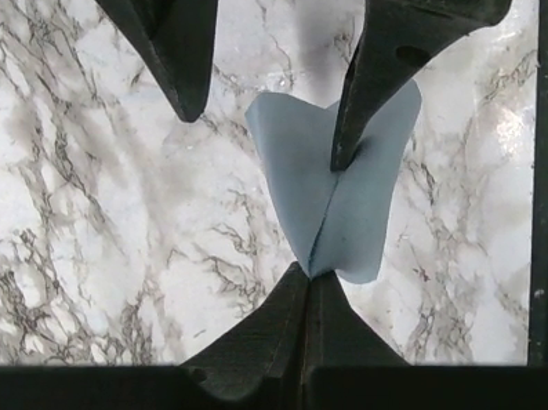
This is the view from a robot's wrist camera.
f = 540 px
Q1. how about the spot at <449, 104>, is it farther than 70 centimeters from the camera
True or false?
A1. false

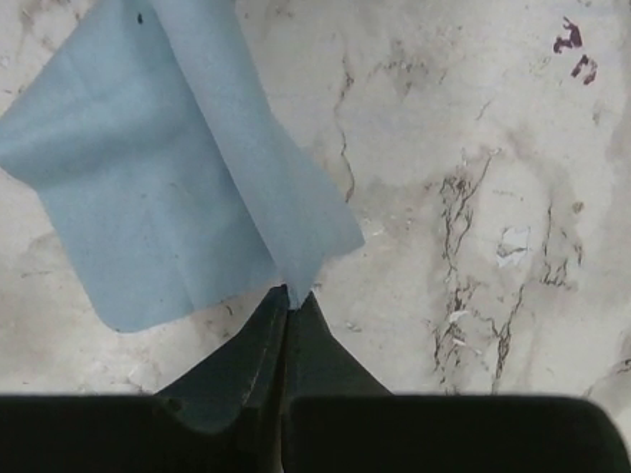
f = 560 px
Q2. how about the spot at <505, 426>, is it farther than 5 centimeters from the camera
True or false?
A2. false

